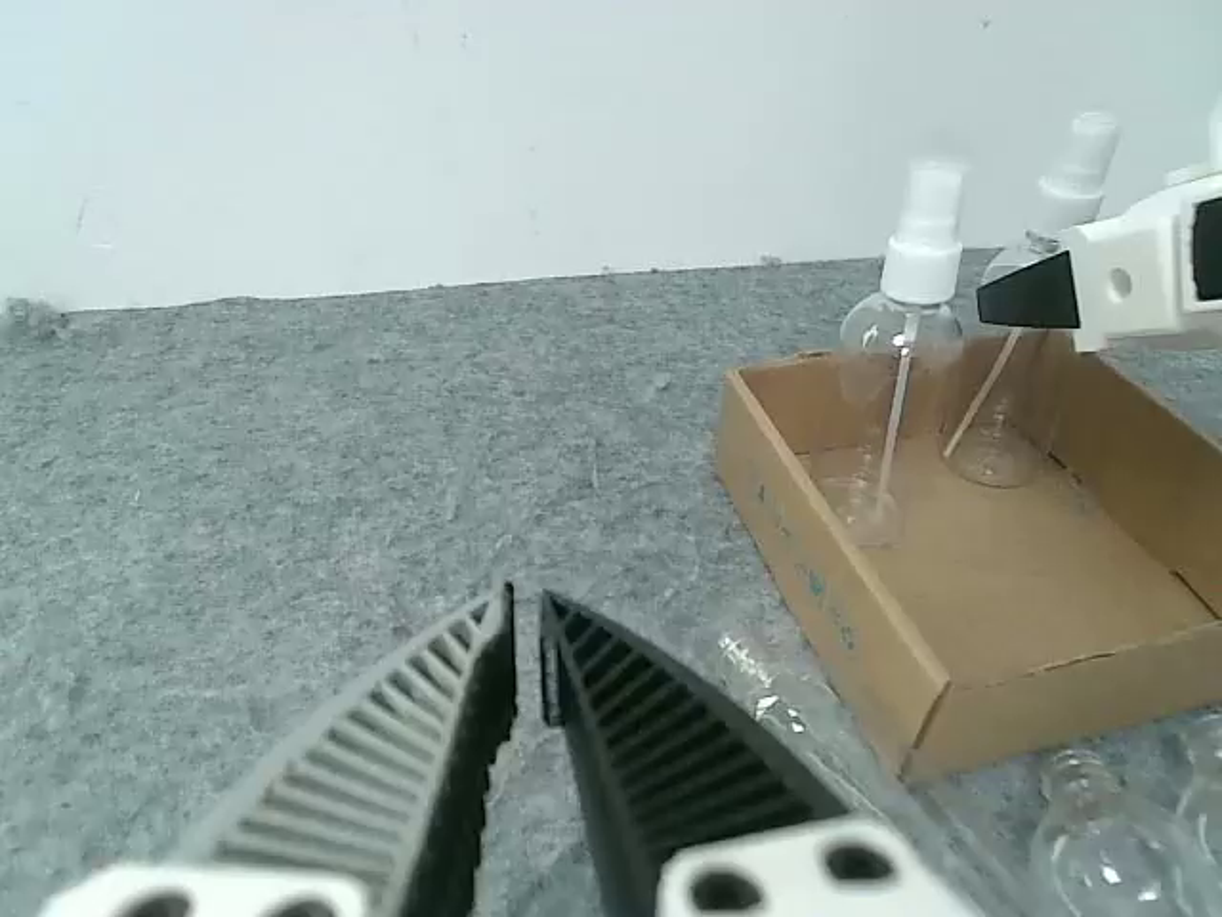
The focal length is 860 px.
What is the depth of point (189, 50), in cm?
39.6
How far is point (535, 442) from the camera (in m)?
0.385
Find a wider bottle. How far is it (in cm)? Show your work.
Location: (902, 333)
Endpoints: (841, 332), (946, 367)
Size in pixels = sqrt((946 - 841)^2 + (367 - 332)^2) = 111 px
Physical size ≈ 3.6 cm
Depth = focal length * physical size / size in pixels = 860 * 3.6 / 111 = 27.9 cm
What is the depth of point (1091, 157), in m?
0.293
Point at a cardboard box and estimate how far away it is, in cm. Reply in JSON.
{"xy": [1037, 616], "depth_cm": 31.3}
